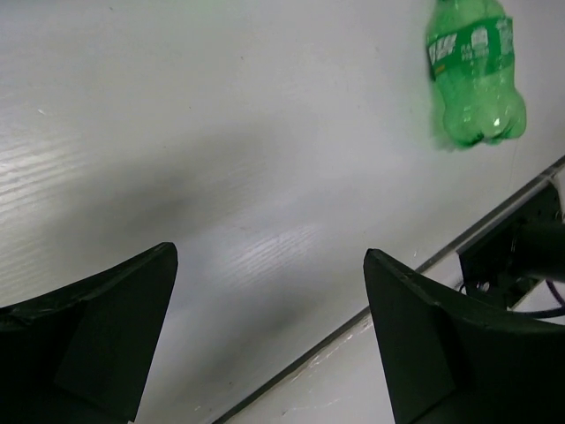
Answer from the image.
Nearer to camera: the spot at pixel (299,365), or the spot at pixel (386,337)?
The spot at pixel (386,337).
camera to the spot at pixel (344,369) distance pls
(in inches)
Around 11.1 inches.
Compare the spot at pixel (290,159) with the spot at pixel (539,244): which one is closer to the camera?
The spot at pixel (290,159).
